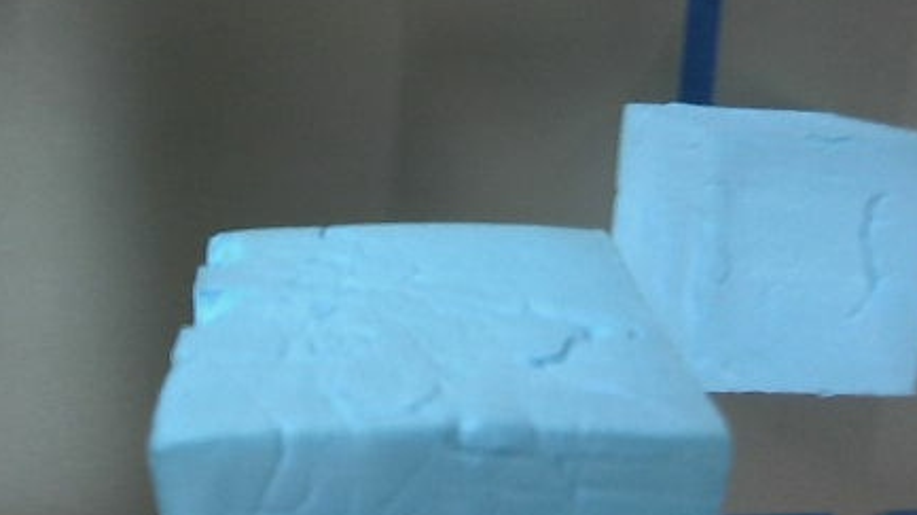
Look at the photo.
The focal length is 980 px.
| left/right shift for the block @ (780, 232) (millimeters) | 87 to the right |
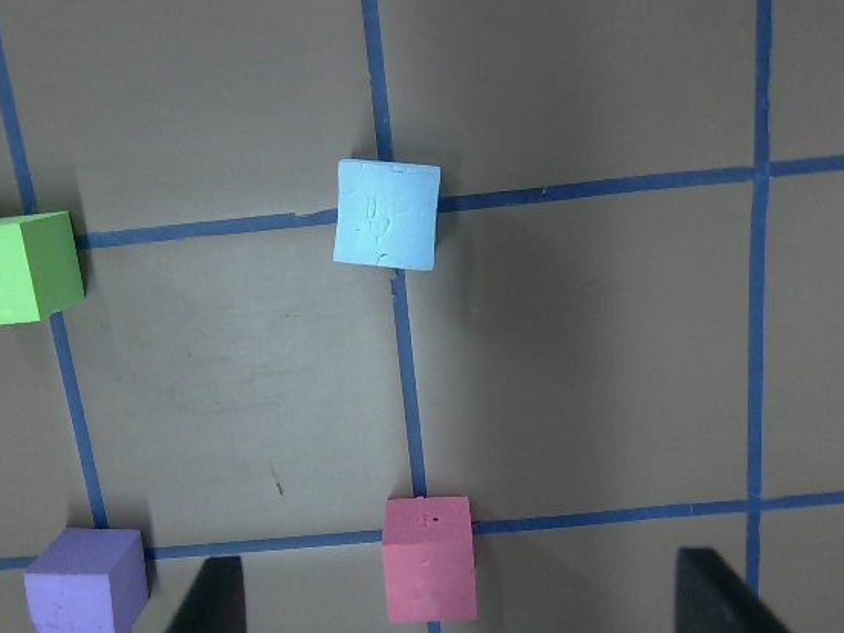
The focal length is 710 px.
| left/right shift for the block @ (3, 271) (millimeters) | 249 to the left |
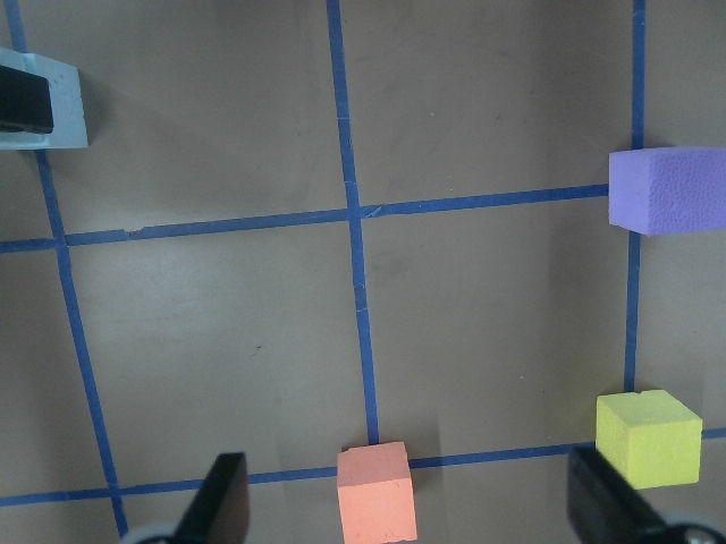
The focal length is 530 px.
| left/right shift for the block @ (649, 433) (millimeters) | 216 to the right |
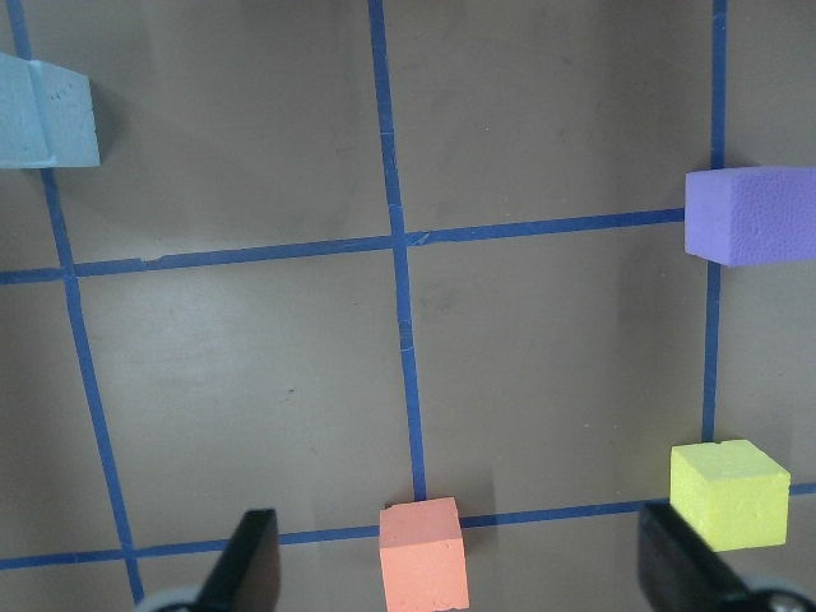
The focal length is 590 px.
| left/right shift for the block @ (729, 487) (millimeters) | 215 to the right |
